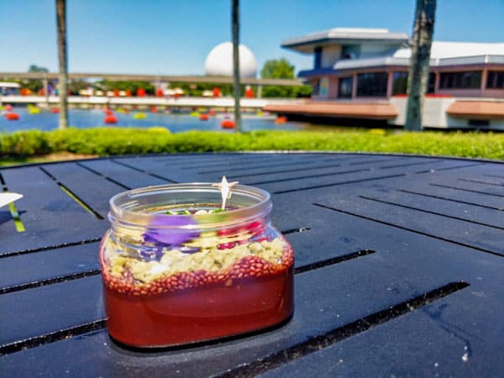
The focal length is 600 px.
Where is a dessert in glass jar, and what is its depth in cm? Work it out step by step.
Position in the image: (192, 265)
Endpoints: (102, 270), (293, 259)
Size in the image = sqrt((293 - 102)^2 + (270 - 259)^2) = 191 px
True size: about 8.9 cm
Distance from the camera = focal length * true size / size in the image = 600 * 8.9 / 191 = 28.0 cm
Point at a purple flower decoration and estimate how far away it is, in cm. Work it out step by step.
Position in the image: (167, 234)
Endpoints: (141, 251), (193, 219)
Size in the image = sqrt((193 - 141)^2 + (251 - 219)^2) = 61 px
True size: about 2.8 cm
Distance from the camera = focal length * true size / size in the image = 600 * 2.8 / 61 = 27.5 cm
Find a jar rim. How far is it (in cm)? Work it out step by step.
Position in the image: (229, 216)
Endpoints: (110, 206), (270, 202)
Size in the image = sqrt((270 - 110)^2 + (206 - 202)^2) = 160 px
True size: about 7.8 cm
Distance from the camera = focal length * true size / size in the image = 600 * 7.8 / 160 = 29.2 cm
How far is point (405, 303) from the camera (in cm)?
33.2
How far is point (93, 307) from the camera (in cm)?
33.1
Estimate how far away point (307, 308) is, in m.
0.325
